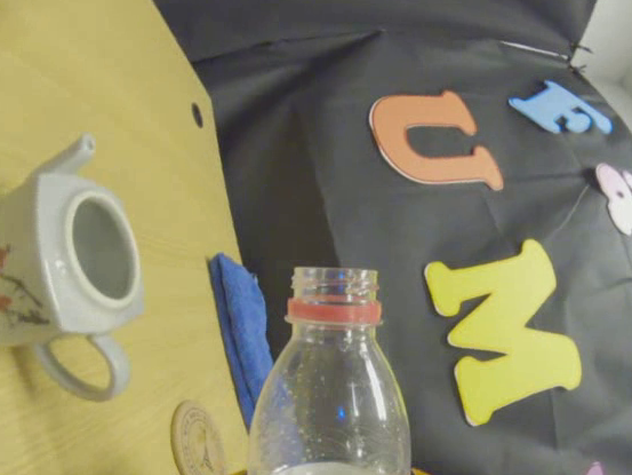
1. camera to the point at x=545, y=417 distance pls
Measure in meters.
0.574
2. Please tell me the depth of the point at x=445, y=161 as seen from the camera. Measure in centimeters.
85.4
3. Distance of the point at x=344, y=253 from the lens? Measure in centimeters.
73.1
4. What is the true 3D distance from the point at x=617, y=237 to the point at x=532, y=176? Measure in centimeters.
33.3
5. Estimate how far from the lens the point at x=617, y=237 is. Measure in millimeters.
797
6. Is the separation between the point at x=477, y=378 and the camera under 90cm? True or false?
true
